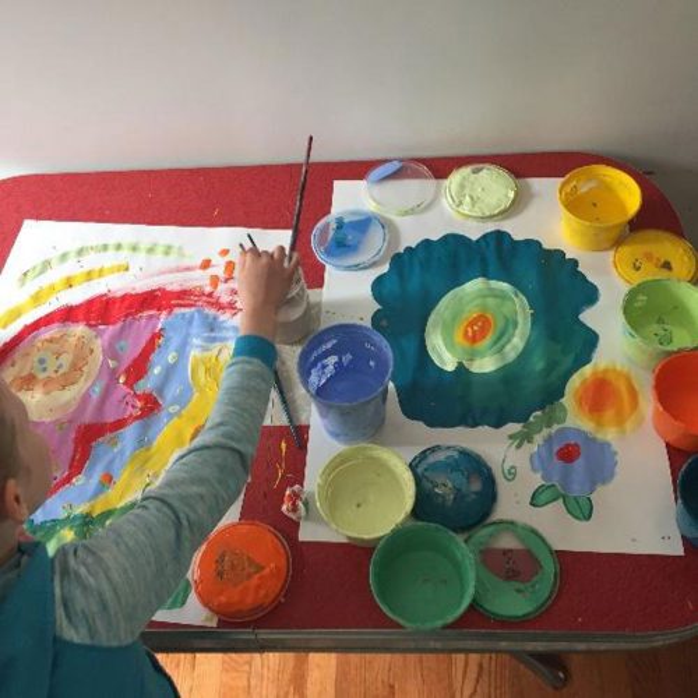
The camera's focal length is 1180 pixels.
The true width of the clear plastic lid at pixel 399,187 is 0.10 m.
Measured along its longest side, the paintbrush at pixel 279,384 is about 0.28 m.
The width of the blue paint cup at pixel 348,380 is 0.11 m.
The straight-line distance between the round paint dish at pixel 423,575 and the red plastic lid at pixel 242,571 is 0.21 m.
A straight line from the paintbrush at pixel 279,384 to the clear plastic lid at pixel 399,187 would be 0.35 m long.
